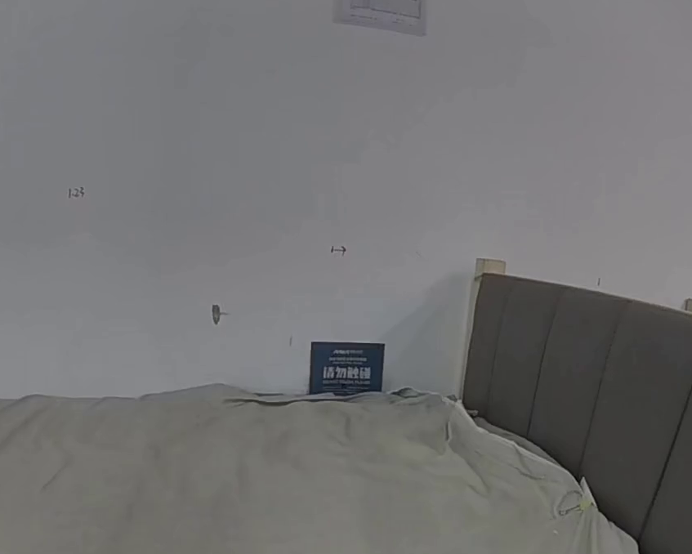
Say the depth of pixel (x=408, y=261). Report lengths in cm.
about 111.6 centimetres

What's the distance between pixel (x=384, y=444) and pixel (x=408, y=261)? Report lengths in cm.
about 50.3 centimetres

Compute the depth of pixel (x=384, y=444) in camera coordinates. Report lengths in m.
about 0.731 metres

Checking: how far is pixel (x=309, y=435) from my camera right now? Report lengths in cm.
about 76.3 centimetres

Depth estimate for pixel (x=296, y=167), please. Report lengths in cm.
about 105.5 centimetres

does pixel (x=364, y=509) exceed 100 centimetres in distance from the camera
no

